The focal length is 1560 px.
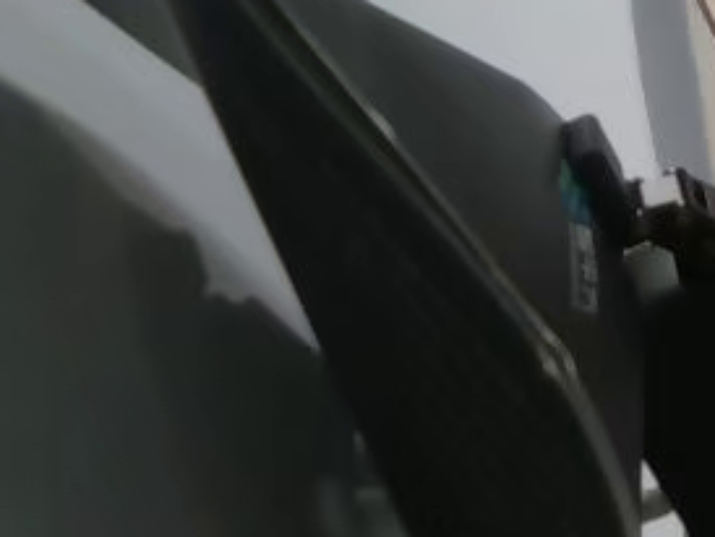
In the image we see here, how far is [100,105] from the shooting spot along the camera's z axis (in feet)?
0.952

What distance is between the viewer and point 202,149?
32.8cm

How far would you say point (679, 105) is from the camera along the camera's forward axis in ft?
3.578

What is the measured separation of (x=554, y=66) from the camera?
28.70 inches

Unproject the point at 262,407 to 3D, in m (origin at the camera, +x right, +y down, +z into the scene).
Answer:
(-0.020, 0.030, 0.331)

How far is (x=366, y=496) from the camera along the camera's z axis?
37.9 centimetres

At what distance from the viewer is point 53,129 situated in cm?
27.3

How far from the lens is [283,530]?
329 millimetres

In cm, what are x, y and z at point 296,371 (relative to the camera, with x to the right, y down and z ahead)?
(-1.4, 2.3, 35.1)

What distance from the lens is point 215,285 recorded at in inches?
12.63

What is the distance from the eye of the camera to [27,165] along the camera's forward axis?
262mm

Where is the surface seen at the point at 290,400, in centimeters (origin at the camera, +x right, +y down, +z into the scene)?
(-1.5, 2.9, 34.7)
